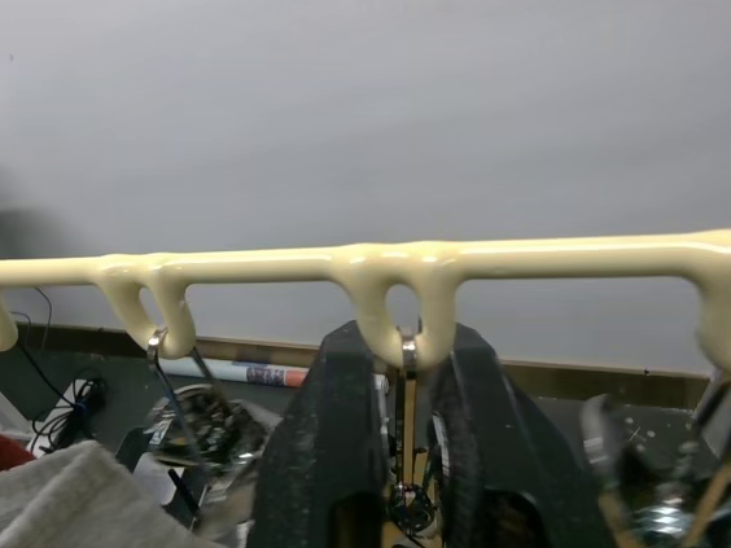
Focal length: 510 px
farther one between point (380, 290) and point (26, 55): point (26, 55)
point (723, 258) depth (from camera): 6.7cm
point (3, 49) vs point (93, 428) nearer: point (3, 49)
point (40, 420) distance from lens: 108.8cm
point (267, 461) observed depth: 6.4cm
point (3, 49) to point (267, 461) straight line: 103.3cm
